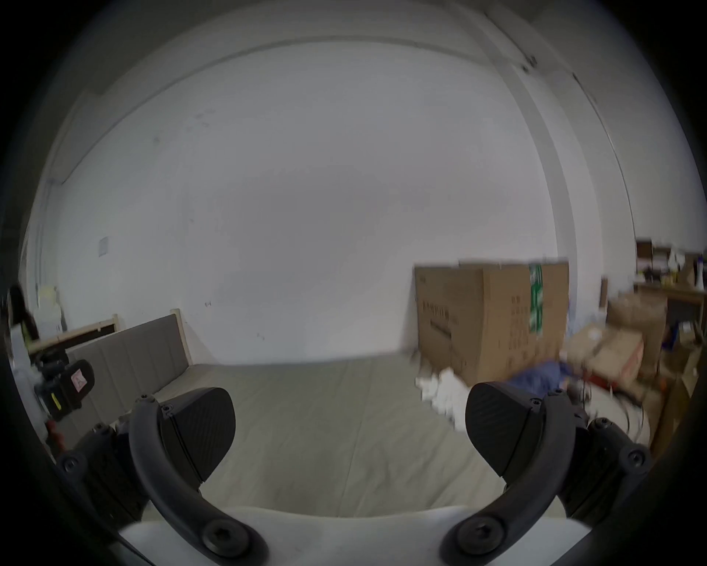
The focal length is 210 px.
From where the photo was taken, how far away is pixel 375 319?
45.58 inches

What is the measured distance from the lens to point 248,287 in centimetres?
111.4

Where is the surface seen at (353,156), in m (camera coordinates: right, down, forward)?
(-0.002, -0.749, 1.092)

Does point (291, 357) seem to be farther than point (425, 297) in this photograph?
Yes

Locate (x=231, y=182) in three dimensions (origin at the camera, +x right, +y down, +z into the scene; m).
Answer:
(-0.761, -0.633, 1.068)

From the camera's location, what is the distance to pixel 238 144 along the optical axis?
3.449ft

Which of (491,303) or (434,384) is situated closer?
(491,303)

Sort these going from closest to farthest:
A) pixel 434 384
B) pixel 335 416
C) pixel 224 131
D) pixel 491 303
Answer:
pixel 491 303, pixel 335 416, pixel 434 384, pixel 224 131

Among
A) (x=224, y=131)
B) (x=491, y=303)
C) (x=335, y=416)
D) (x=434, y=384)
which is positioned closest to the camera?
(x=491, y=303)

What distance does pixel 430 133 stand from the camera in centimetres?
109.3

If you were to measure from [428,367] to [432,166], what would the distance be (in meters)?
1.155

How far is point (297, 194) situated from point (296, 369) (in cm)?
97.5

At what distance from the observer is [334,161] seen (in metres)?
1.090

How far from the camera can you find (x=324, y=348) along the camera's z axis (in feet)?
3.788

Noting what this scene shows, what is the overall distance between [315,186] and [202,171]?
2.760ft

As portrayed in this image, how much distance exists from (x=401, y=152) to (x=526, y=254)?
1.107 metres

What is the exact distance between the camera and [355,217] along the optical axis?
1.116 metres

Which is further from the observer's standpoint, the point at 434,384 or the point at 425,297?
the point at 425,297

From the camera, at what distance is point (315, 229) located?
1111mm

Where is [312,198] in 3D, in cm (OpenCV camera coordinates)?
(-23.3, -47.5, 109.9)

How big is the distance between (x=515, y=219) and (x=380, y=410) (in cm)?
145.3

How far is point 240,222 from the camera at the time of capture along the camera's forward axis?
3.568 ft

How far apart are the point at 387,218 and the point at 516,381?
993mm
